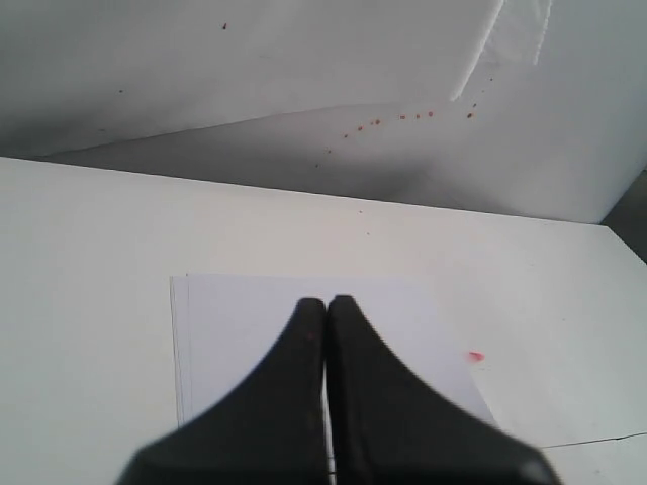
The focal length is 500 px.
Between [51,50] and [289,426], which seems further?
[51,50]

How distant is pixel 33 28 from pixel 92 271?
0.307 metres

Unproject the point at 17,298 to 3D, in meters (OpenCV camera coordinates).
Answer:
(-0.278, 0.072, 0.460)

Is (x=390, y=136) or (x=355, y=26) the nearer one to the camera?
(x=355, y=26)

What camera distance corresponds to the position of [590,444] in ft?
1.746

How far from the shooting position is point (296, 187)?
848 millimetres

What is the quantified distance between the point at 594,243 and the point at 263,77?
26.06 inches

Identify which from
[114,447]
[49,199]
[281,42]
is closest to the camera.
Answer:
[114,447]

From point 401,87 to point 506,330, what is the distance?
372mm

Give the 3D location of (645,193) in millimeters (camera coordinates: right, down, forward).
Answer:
(621, -51, 965)

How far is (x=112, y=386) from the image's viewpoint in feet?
1.389

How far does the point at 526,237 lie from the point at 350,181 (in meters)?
0.312

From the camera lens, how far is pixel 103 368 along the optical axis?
433 millimetres

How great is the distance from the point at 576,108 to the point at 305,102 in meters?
0.448

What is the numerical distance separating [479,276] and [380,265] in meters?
0.158

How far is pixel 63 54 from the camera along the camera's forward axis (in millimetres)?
616

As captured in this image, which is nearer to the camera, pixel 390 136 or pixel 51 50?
pixel 51 50

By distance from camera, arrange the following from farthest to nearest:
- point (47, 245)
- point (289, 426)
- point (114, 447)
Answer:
1. point (47, 245)
2. point (114, 447)
3. point (289, 426)

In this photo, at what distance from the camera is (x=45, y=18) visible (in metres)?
0.586

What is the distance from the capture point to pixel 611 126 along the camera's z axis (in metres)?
0.851

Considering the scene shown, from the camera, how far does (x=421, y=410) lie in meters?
0.069

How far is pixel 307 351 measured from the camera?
0.089 metres

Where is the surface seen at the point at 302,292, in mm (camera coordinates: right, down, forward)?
(-22, 84, 578)
